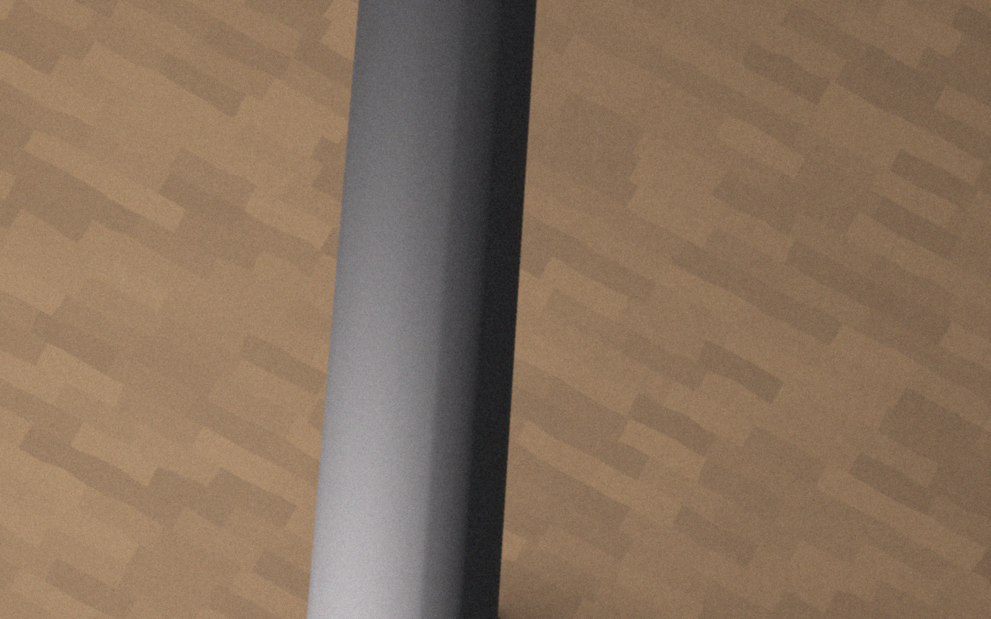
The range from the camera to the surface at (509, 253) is 0.781 meters.
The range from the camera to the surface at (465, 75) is 0.782 meters.
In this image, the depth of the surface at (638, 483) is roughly 1.322 meters.
